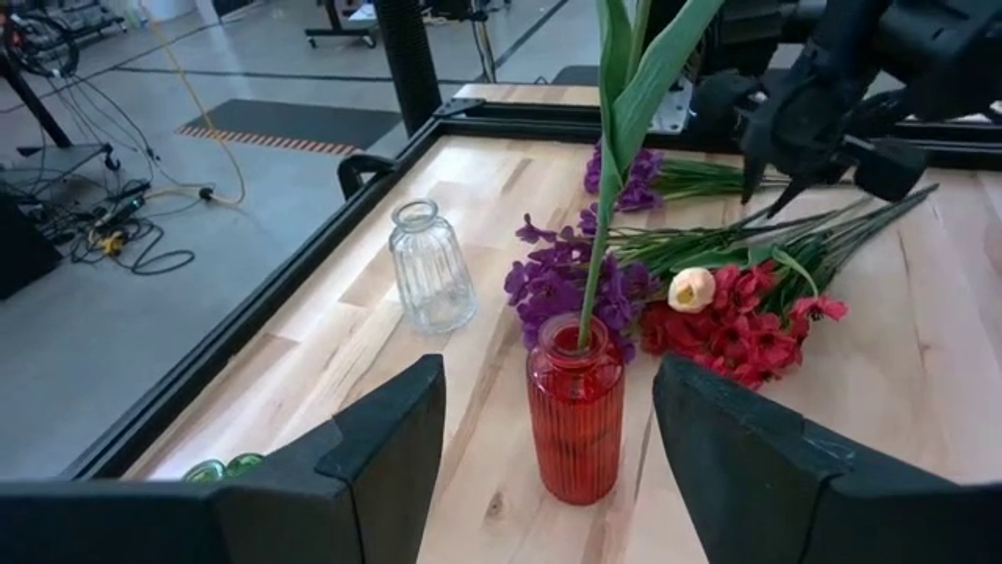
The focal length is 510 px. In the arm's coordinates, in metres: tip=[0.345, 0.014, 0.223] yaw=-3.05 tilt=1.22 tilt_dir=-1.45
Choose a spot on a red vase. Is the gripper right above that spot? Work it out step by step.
Red vase: at (575, 376)
Where the gripper would land: below the image
Gap right in the image ≈ 0.013 m
Gap up in the image ≈ 0.089 m
Image right, in the arm's axes = (cos(yaw), sin(yaw)) = (cos(-3.05), sin(-3.05)) = (-0.996, -0.091)
Image up, in the arm's axes = (-sin(yaw), cos(yaw)) = (0.091, -0.996)
Move = gap right · image right + gap up · image up = 0.013 · (-0.996, -0.091) + 0.089 · (0.091, -0.996) = (-0.005, -0.090) m
Target = tip + move = (0.345, 0.014) + (-0.005, -0.090) = (0.340, -0.076) m
Distance to move = √((-0.005)² + (-0.090)²) = 0.090 m
Lined up (within 0.02 m)? 0.090 ≥ 0.02, so no
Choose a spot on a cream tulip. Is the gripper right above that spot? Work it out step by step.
Cream tulip: at (694, 284)
Where the gripper would land: below the image
Gap right in the image ≈ 0.108 m
Gap up in the image ≈ 0.203 m
Image right, in the arm's axes = (cos(yaw), sin(yaw)) = (cos(-3.05), sin(-3.05)) = (-0.996, -0.091)
Image up, in the arm's axes = (-sin(yaw), cos(yaw)) = (0.091, -0.996)
Move = gap right · image right + gap up · image up = 0.108 · (-0.996, -0.091) + 0.203 · (0.091, -0.996) = (-0.089, -0.212) m
Target = tip + move = (0.345, 0.014) + (-0.089, -0.212) = (0.256, -0.198) m
Distance to move = √((-0.089)² + (-0.212)²) = 0.230 m
Lined up (within 0.02 m)? 0.230 ≥ 0.02, so no
